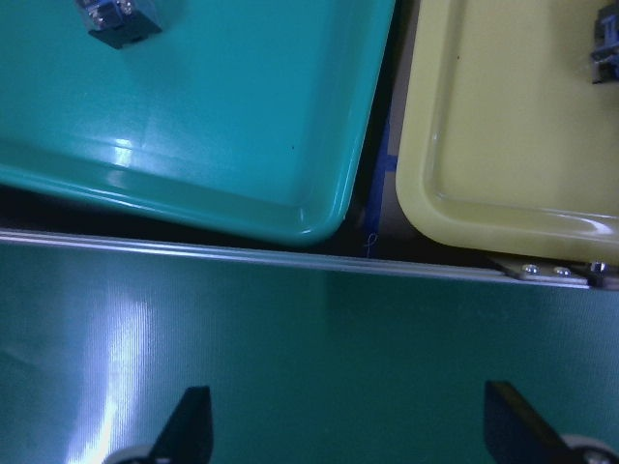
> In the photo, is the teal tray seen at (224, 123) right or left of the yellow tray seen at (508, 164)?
Left
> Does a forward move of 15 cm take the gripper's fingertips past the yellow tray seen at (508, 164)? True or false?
True
